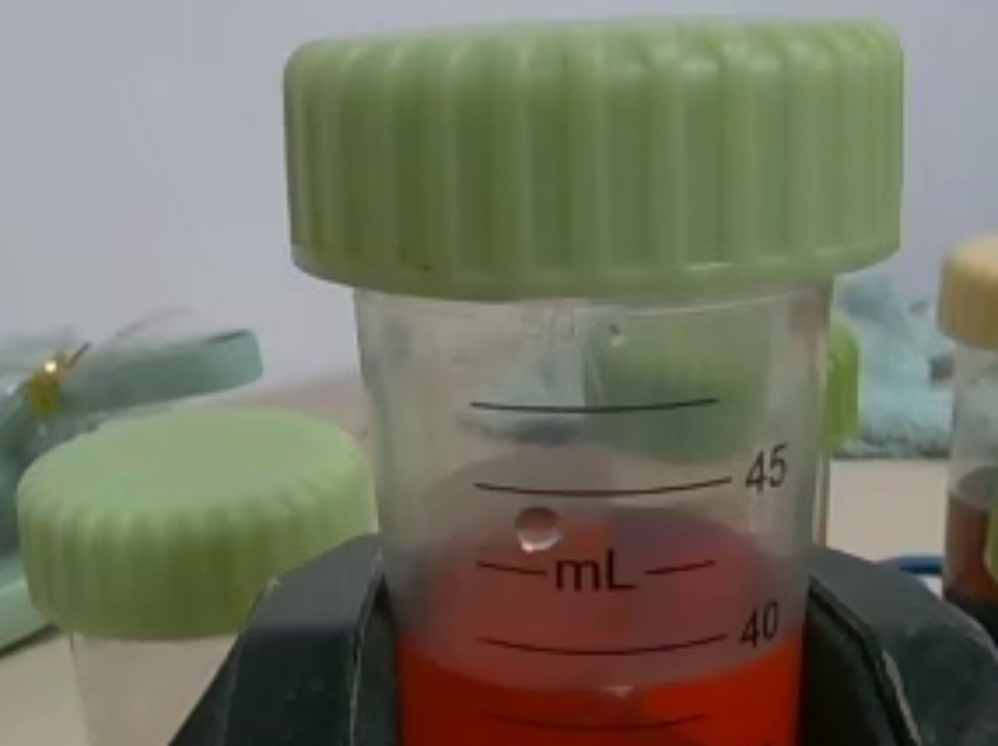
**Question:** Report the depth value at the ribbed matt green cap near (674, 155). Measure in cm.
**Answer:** Approximately 6.5 cm.

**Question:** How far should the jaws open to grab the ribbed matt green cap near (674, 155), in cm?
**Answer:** Approximately 1.3 cm.

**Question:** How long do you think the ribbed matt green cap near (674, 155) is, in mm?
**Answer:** Approximately 32 mm.

